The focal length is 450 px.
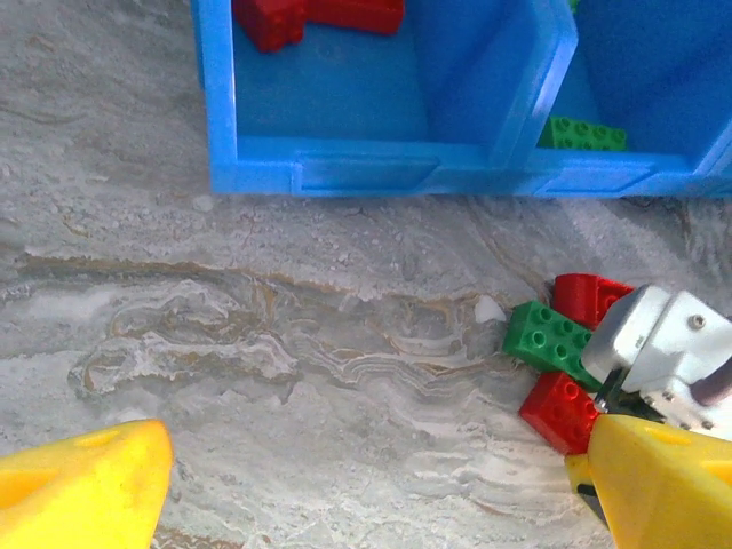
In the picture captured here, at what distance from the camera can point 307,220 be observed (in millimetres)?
262

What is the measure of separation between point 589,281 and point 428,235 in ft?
0.348

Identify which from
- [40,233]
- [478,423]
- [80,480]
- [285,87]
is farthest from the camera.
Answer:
[285,87]

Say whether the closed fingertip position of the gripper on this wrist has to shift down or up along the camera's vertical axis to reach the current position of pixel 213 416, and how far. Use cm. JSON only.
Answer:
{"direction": "down", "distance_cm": 3.5}

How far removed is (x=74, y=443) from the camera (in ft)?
0.261

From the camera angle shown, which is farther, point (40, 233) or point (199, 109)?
point (199, 109)

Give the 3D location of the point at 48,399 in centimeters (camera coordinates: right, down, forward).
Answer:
(-14.7, 5.7, 20.2)

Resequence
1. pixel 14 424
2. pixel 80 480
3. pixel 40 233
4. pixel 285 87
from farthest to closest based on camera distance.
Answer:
1. pixel 285 87
2. pixel 40 233
3. pixel 14 424
4. pixel 80 480

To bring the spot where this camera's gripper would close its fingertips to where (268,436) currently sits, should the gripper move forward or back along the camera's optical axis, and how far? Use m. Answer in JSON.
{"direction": "forward", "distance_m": 0.131}

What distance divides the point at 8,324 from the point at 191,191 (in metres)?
0.106

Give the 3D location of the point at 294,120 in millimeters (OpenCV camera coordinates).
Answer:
(-47, -94, 274)

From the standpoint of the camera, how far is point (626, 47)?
1.078 ft

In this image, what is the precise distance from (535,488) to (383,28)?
308 millimetres

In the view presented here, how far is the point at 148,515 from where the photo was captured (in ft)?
0.281

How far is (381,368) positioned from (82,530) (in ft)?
0.622

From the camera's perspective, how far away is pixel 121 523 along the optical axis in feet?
0.254

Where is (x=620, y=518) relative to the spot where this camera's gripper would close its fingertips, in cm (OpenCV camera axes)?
(4.5, 1.0, -1.0)

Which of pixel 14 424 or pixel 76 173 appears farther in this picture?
pixel 76 173

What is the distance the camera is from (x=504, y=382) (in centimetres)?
27.0

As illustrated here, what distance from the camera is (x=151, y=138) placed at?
249 millimetres

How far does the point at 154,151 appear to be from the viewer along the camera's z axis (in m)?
0.248

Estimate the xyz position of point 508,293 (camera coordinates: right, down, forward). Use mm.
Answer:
(88, 12, 288)

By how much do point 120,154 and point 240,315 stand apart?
4.32 inches

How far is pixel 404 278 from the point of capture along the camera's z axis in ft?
0.885

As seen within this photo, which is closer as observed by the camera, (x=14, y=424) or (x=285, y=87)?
(x=14, y=424)

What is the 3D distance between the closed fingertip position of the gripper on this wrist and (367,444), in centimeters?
15.4

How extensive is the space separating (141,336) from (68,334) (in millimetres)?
32
